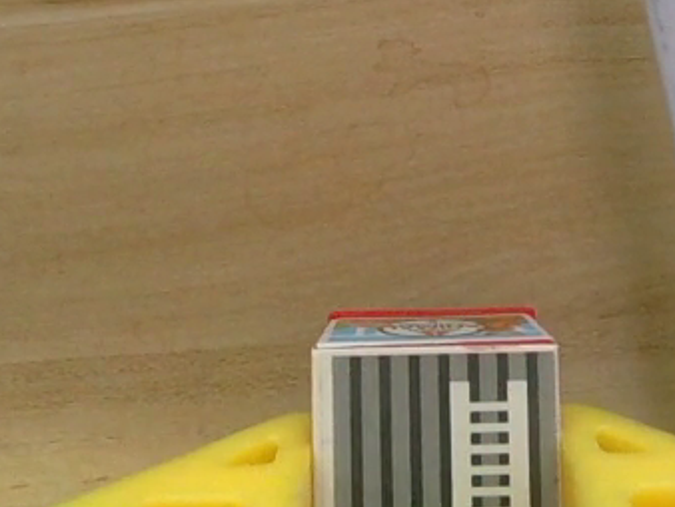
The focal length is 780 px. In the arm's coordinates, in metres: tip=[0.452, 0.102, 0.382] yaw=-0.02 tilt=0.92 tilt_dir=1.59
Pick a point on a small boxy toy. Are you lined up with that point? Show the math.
Small boxy toy: pixel (436, 502)
Going straight down, the gripper lands at: (436, 447)
Gap right in the picture ≈ 0.000 m
Gap up in the picture ≈ -0.006 m
Picture right, in the arm's axes = (cos(yaw), sin(yaw)) = (cos(-0.02), sin(-0.02)) = (1.000, -0.020)
Picture up, in the arm's axes = (-sin(yaw), cos(yaw)) = (0.020, 1.000)
Move = gap right × picture right + gap up × picture up = 0.000 × (1.000, -0.020) + (-0.006) × (0.020, 1.000) = (0.000, -0.006) m
Goal = tip + move = (0.452, 0.102) + (0.000, -0.006) = (0.452, 0.096) m
Length of the move = √(0.000² + (-0.006)²) = 0.006 m
Lined up (within 0.02 m)? 0.006 < 0.02, so yes
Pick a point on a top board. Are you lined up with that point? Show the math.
Top board: pixel (186, 72)
Going straight down, the gripper lands at: (436, 447)
Gap right in the picture ≈ -0.048 m
Gap up in the picture ≈ 0.073 m
Picture right, in the arm's axes = (cos(yaw), sin(yaw)) = (cos(-0.02), sin(-0.02)) = (1.000, -0.020)
Picture up, in the arm's axes = (-sin(yaw), cos(yaw)) = (0.020, 1.000)
Move = gap right × picture right + gap up × picture up = -0.048 × (1.000, -0.020) + 0.073 × (0.020, 1.000) = (-0.047, 0.074) m
Goal = tip + move = (0.452, 0.102) + (-0.047, 0.074) = (0.405, 0.176) m
Length of the move = √((-0.047)² + 0.074²) = 0.088 m
Lined up (within 0.02 m)? 0.088 ≥ 0.02, so no
